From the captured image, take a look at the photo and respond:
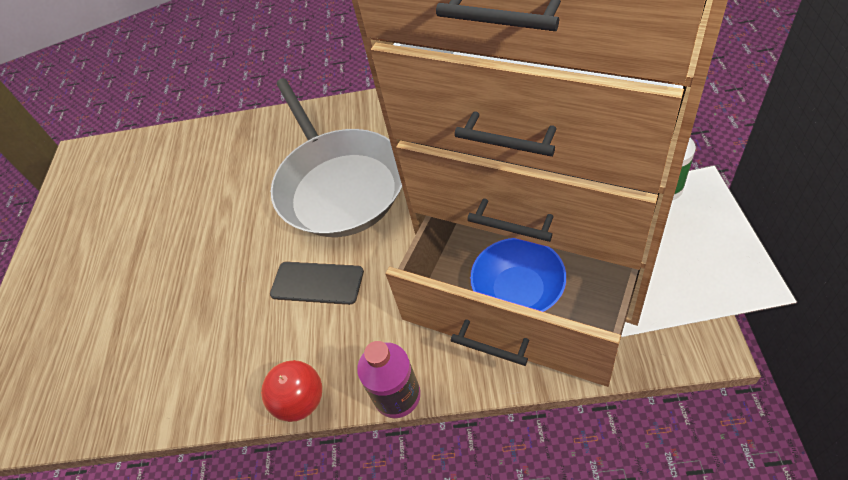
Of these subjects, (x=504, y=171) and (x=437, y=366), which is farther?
(x=437, y=366)

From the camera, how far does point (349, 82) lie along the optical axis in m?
2.469

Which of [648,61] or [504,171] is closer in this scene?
[648,61]

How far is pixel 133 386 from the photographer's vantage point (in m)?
0.923

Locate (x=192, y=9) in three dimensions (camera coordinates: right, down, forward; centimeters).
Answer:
(-114.0, -113.5, 299.1)

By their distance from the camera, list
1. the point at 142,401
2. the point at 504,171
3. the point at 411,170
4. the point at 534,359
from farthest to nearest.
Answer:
the point at 142,401 → the point at 534,359 → the point at 411,170 → the point at 504,171

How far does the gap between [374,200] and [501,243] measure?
263 mm

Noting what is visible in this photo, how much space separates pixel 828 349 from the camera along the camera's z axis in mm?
1254

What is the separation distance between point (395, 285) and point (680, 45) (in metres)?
0.469

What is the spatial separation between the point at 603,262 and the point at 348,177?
0.476 metres

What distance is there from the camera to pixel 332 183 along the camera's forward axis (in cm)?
110.6

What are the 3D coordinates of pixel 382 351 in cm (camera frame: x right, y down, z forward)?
(-5.1, 13.6, 74.2)

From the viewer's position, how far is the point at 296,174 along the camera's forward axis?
43.92 inches

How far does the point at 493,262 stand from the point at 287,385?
0.347 meters

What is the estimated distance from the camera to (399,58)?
61.9 centimetres

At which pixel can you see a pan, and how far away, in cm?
(334, 178), 111.3 cm

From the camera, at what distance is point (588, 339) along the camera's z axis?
719 millimetres

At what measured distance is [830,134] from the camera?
1141mm

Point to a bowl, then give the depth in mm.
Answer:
(520,273), 916 mm
